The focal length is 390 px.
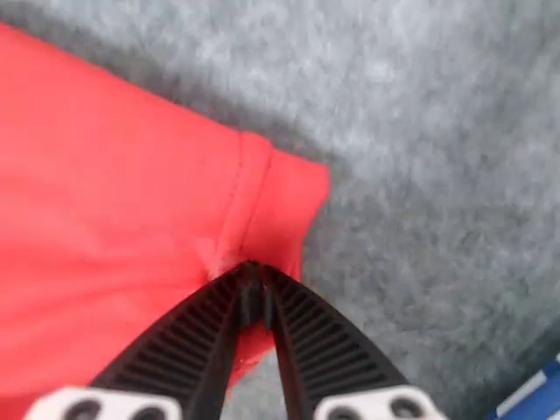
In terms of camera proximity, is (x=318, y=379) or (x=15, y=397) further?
(x=15, y=397)

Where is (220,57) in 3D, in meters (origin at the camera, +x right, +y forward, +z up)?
(-0.018, 0.106, 0.041)

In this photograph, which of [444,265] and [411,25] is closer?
[411,25]

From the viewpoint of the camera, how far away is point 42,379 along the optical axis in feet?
0.393

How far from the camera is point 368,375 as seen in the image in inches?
3.31

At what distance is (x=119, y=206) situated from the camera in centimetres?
10.8

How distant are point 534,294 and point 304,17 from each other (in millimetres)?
118

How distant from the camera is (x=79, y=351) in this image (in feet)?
0.391

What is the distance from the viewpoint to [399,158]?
119 millimetres

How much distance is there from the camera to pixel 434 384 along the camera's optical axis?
14.4 cm

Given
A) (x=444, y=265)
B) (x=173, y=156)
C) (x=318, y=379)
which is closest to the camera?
(x=318, y=379)

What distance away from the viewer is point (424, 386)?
143 mm

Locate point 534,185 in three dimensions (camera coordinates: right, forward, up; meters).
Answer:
(0.077, 0.125, 0.008)

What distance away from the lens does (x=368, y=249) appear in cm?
12.6

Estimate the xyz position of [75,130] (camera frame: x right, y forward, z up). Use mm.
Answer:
(-53, 99, 20)

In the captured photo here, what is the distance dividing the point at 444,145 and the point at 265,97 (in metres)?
0.055

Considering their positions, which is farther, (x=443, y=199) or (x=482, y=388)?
(x=482, y=388)

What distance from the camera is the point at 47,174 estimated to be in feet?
0.333

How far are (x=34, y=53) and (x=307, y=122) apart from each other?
6.9 centimetres

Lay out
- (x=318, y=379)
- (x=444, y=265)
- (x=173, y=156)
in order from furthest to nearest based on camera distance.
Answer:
(x=444, y=265)
(x=173, y=156)
(x=318, y=379)

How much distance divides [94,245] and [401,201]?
0.297ft

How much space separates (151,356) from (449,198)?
3.75 inches
